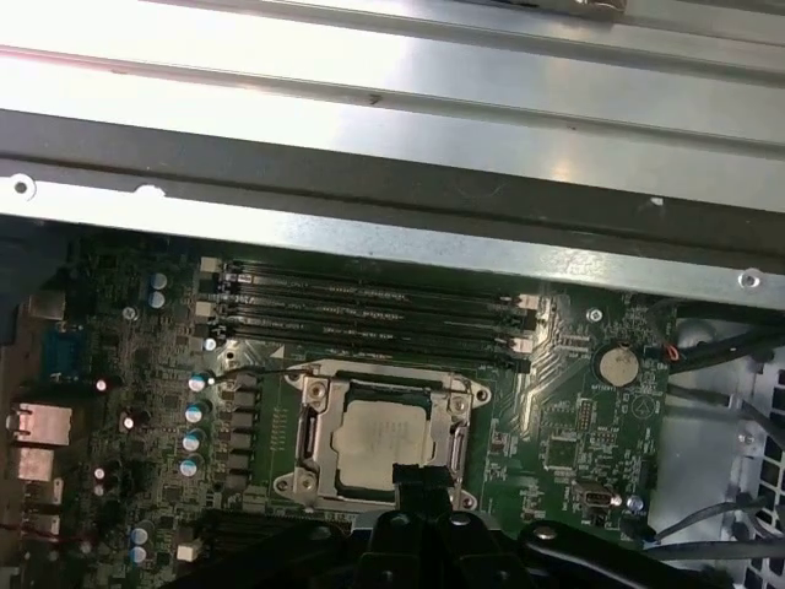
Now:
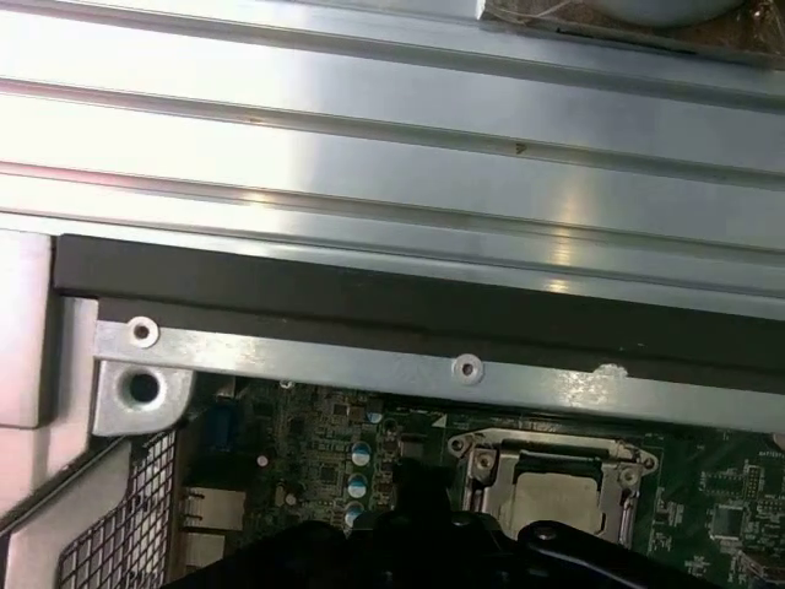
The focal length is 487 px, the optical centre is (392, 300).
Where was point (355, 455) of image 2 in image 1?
[191, 382]
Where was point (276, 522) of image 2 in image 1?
[123, 448]
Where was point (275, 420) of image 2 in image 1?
[120, 350]
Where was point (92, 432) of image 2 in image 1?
out of view
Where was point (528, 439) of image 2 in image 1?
[361, 370]
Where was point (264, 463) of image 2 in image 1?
[102, 387]
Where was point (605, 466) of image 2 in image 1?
[434, 396]
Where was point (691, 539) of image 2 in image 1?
[525, 469]
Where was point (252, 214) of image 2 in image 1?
hidden
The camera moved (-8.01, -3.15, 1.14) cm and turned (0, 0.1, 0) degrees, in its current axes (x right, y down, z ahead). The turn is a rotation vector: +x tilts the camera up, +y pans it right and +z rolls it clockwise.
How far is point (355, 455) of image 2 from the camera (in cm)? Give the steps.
Same point in image 1: (191, 382)
Lens distortion: small
Without the rotation = (191, 382) rotated by (0, -0.1, 0) degrees = (190, 382)
Shift in x = 190 - 355 = -165 px
Pixels from centre = 190 - 392 = -202 px
Depth = (focal length · move right - pixels from centre · move ahead) / shift = (487 · (-8.01) - (-202) · 1.14) / (-165) = (-3900.87 - (-230.28)) / (-165) = -3670.59 / (-165) = 22.2 cm
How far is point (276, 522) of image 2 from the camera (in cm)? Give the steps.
Same point in image 1: (123, 448)
Lens distortion: small
Without the rotation = (123, 448) rotated by (0, -0.1, 0) degrees = (122, 448)
Shift in x = 122 - 276 = -154 px
Pixels from centre = 122 - 392 = -270 px
Depth = (focal length · move right - pixels from centre · move ahead) / shift = (487 · (-8.01) - (-270) · 1.14) / (-154) = (-3900.87 - (-307.8)) / (-154) = -3593.07 / (-154) = 23.3 cm
